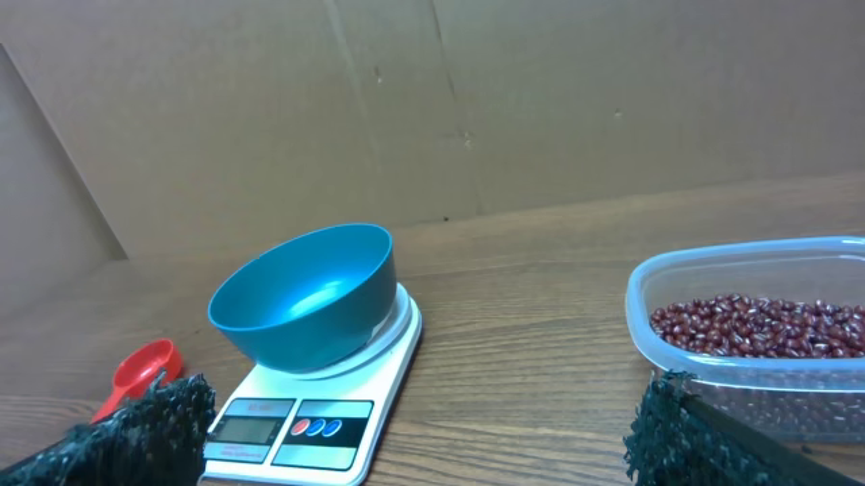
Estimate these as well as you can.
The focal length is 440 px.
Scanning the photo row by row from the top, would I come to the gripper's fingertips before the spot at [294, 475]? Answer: yes
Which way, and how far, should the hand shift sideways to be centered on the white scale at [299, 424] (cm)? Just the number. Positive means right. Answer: -10.1
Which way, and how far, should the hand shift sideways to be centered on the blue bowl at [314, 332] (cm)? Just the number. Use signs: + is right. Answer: -8.6
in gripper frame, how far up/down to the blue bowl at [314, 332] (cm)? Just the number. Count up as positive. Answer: -12.5
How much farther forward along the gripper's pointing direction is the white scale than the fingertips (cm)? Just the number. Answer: 17.6
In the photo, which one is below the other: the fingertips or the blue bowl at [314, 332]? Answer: the fingertips
